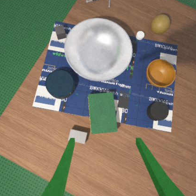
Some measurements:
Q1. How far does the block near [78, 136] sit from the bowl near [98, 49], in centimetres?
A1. 28.3 cm

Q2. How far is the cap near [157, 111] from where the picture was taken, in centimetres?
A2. 46.3 cm

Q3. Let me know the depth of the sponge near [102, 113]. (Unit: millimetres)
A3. 447 mm

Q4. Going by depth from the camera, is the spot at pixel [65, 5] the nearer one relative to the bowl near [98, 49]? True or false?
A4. false

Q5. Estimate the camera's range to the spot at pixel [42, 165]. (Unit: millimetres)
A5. 439 mm

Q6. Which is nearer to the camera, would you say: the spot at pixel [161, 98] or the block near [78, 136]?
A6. the block near [78, 136]

